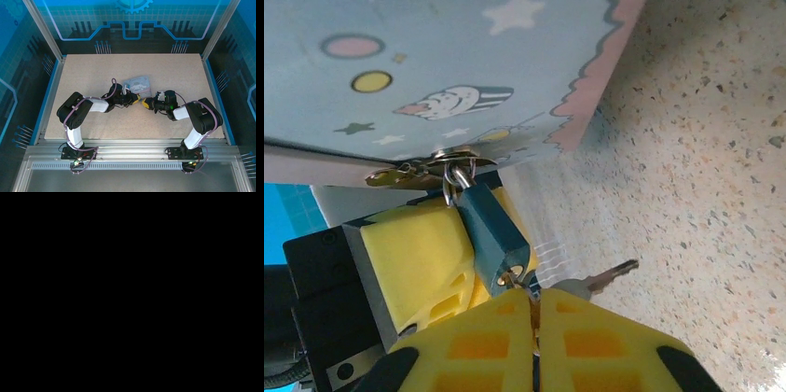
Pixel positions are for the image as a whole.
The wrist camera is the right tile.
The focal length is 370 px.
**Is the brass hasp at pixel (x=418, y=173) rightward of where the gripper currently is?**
No

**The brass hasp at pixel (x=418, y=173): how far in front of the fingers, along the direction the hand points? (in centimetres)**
2.9 centimetres

